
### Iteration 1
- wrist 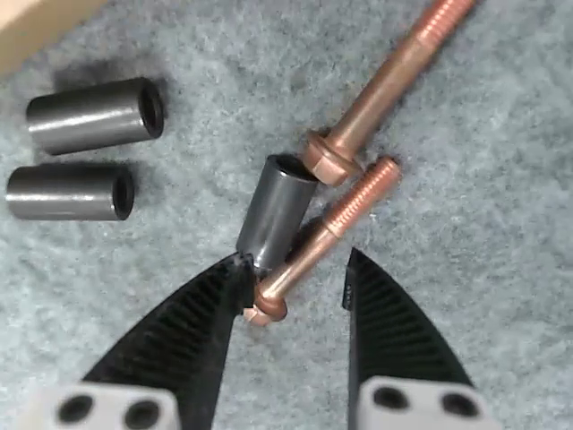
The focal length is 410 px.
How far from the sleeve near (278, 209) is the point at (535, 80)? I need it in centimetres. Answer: Approximately 8.2 centimetres.
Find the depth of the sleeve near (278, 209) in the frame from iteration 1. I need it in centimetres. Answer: Approximately 12.5 centimetres.

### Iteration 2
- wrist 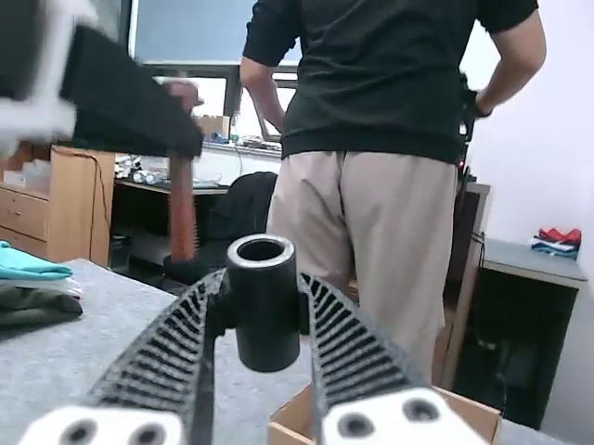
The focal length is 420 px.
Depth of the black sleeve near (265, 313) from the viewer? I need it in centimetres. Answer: Approximately 11.8 centimetres.
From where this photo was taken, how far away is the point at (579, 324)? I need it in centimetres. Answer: Approximately 133.0 centimetres.
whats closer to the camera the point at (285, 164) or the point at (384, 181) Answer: The point at (384, 181).

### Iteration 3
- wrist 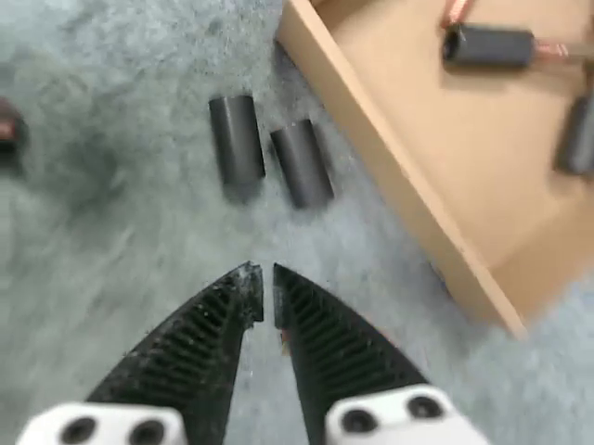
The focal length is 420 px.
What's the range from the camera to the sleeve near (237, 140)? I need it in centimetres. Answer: Approximately 16.5 centimetres.
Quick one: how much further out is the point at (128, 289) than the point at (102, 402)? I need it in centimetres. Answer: Approximately 9.8 centimetres.
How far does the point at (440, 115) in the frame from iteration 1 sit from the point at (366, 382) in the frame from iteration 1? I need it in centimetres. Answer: Approximately 8.1 centimetres.
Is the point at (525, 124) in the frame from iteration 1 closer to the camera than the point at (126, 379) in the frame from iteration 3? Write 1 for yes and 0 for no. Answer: 0
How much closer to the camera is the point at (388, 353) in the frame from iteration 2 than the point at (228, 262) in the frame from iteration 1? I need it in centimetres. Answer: 3.2 centimetres.
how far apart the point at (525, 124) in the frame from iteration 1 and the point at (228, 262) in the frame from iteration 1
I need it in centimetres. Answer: Approximately 9.9 centimetres.
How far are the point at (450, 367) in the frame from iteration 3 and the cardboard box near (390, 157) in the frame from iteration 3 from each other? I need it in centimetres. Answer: Approximately 12.1 centimetres.
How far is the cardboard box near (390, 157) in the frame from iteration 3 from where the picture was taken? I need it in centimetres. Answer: Approximately 15.4 centimetres.
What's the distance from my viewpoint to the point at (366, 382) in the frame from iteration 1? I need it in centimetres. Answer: Approximately 8.2 centimetres.
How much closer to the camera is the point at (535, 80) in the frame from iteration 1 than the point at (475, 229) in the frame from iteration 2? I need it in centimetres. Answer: 99.9 centimetres.
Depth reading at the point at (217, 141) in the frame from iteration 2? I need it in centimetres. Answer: Approximately 244.3 centimetres.
